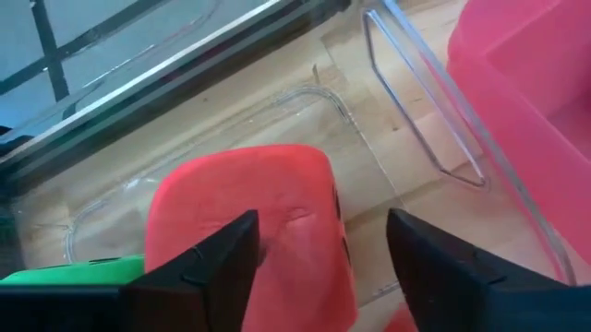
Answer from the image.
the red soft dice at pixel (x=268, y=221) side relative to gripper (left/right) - Left.
